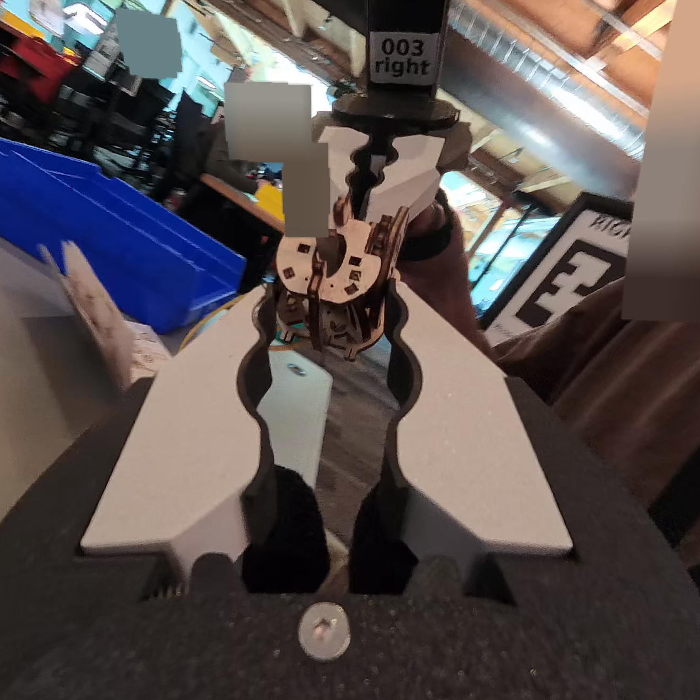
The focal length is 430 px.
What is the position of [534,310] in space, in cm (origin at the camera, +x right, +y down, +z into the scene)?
(28.6, -6.6, 68.4)

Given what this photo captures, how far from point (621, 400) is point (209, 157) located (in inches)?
77.45

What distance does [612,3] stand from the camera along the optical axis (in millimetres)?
3336

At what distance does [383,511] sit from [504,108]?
4674 millimetres

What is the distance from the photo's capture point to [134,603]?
56mm

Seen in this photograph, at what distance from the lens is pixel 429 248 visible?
0.27 meters

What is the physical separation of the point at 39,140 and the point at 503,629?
130.80 inches

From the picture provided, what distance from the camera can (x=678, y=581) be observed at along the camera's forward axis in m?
0.06

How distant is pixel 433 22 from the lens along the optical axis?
22.3 centimetres

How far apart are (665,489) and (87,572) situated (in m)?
0.30

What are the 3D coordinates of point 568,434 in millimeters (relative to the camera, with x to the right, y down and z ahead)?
(41, 15, 84)

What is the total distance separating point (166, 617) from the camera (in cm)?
5.1

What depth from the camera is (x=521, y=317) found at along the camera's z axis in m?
0.70

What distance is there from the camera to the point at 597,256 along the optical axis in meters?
0.64

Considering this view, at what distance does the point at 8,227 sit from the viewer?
1.608 feet

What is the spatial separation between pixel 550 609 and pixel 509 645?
0.41 inches

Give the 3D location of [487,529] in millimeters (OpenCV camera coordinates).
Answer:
(20, 27, 67)
